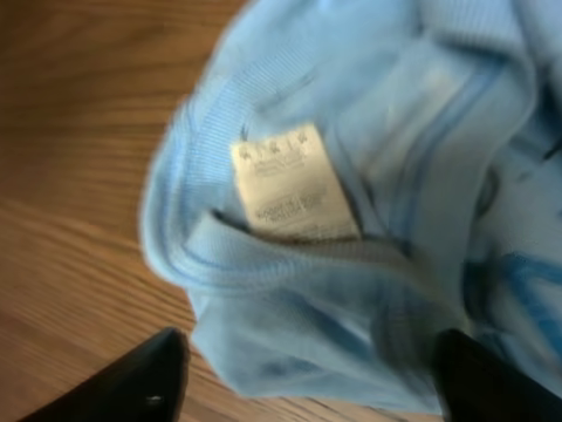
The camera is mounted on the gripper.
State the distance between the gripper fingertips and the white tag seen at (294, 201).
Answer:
The white tag seen at (294, 201) is 7.7 cm away.
